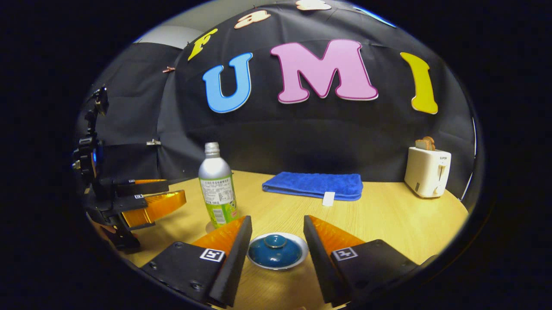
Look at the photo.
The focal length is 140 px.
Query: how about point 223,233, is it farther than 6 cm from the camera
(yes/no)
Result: Yes
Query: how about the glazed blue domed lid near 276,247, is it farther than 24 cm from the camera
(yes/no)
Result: No
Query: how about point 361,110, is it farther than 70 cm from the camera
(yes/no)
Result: No
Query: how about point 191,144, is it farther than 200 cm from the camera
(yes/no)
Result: No
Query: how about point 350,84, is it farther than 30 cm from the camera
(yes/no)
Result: Yes
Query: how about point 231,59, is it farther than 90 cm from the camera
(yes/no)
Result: No
